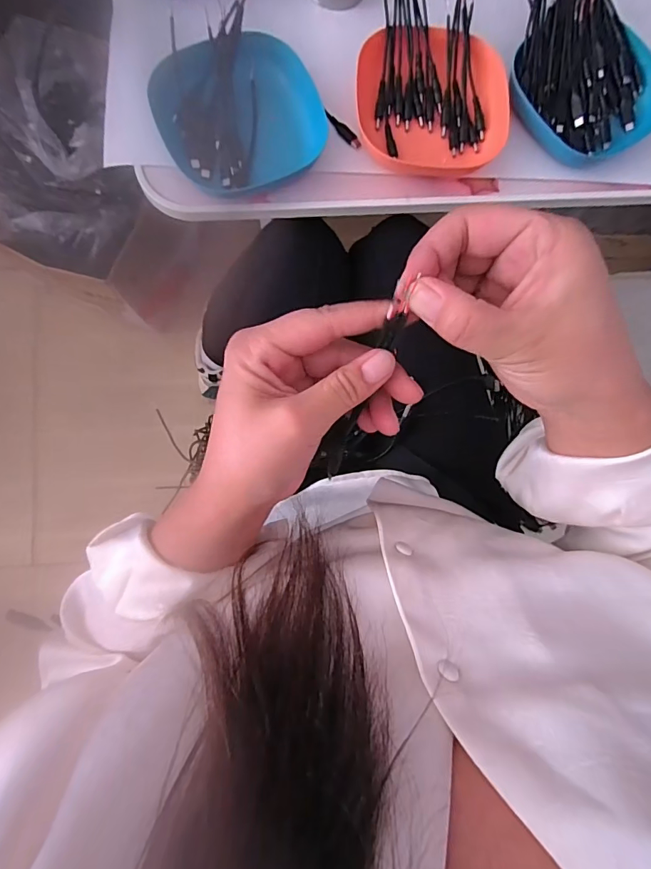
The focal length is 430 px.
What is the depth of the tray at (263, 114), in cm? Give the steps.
Opposite edges: (161, 139), (317, 88)
Physical size ≈ 14.4 cm
Size in the image = √((317 − 161)² + (139 − 88)²) = 164 px
Depth = focal length × physical size / size in the image = 430 × 14.4 / 164 = 37.8 cm
